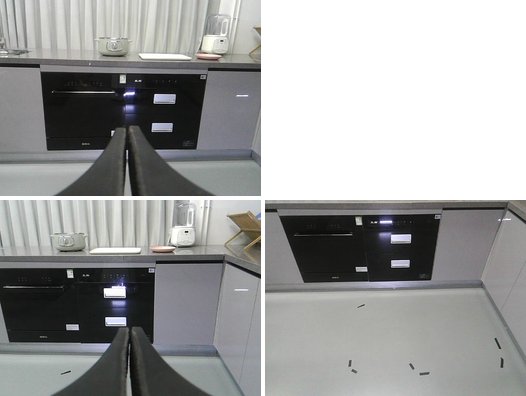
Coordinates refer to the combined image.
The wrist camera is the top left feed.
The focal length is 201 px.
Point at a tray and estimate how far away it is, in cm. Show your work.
Position in the image: (165, 56)
Opposite edges: (139, 56), (190, 57)
Apparent size = sqrt((190 - 139)^2 + (57 - 56)^2) = 51 px
Physical size: about 39.1 cm
Depth = focal length * physical size / apparent size = 201 * 39.1 / 51 = 154.1 cm
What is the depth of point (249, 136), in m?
1.635
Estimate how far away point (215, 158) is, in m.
1.683
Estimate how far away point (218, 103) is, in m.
1.529
